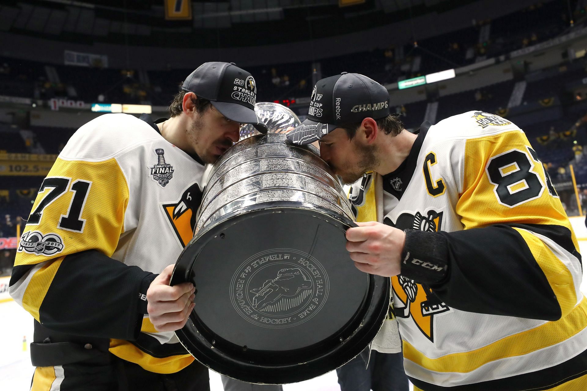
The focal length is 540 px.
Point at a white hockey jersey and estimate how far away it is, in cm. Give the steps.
Location: (105, 228)
Opposite edges: (93, 335), (128, 115)
Span in the image = √((128 - 93)² + (335 - 115)²) = 223 px
Actual span ≈ 49.2 cm
Distance from the camera = focal length × actual span / span in the image = 540 × 49.2 / 223 = 119.1 cm
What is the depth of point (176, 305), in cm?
94.2
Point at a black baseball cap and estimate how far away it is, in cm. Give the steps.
Location: (340, 105)
Opposite edges: (287, 134), (382, 86)
Span in the image = √((382 - 287)² + (134 - 86)²) = 106 px
Actual span ≈ 27.0 cm
Distance from the camera = focal length × actual span / span in the image = 540 × 27.0 / 106 = 137.5 cm
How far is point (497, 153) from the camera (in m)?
1.170
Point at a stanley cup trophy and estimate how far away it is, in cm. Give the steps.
Location: (277, 264)
Opposite edges: (260, 102), (286, 381)
Span in the image = √((286 - 260)² + (381 - 102)²) = 280 px
Actual span ≈ 53.6 cm
Distance from the camera = focal length × actual span / span in the image = 540 × 53.6 / 280 = 103.4 cm
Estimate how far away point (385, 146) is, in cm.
142.8
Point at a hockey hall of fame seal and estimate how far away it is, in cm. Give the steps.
Location: (279, 288)
Opposite edges: (230, 294), (327, 282)
Span in the image = √((327 - 230)² + (294 - 282)²) = 98 px
Actual span ≈ 18.4 cm
Distance from the camera = focal length × actual span / span in the image = 540 × 18.4 / 98 = 101.4 cm
